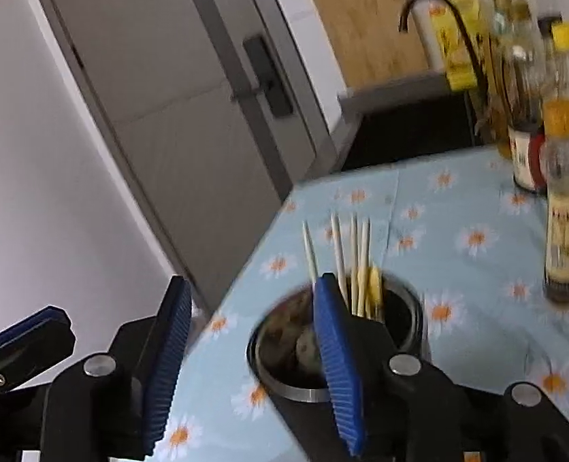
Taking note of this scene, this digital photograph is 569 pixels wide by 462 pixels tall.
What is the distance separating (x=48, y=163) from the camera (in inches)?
55.83

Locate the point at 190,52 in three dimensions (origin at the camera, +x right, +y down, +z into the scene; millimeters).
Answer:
(-316, -602, 1299)

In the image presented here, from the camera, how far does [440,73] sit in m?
1.05

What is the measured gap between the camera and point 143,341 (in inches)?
3.58

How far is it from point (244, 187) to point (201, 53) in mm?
519

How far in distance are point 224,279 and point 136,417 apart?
1.84 meters

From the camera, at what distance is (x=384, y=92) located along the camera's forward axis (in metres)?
1.12

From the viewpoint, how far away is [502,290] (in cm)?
41.2

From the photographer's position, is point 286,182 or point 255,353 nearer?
point 255,353

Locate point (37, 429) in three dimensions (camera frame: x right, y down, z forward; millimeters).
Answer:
(-48, 42, 66)

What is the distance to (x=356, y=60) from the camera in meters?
1.11

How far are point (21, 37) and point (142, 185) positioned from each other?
830 mm

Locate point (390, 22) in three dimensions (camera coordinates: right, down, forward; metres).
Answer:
(0.302, -0.561, 1.019)

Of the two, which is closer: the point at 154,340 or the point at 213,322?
the point at 154,340

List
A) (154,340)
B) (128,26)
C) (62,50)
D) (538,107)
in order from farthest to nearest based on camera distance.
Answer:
(62,50) > (128,26) > (538,107) > (154,340)

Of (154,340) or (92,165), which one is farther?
(92,165)

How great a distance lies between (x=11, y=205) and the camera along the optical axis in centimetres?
126.4

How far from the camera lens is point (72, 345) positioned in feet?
0.53

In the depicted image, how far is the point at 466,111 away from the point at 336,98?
0.40m

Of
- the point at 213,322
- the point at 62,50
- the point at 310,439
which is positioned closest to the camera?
the point at 310,439

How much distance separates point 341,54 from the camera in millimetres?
1115

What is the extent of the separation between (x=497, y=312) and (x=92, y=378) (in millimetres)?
414

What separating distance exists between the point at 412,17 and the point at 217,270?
1.32m
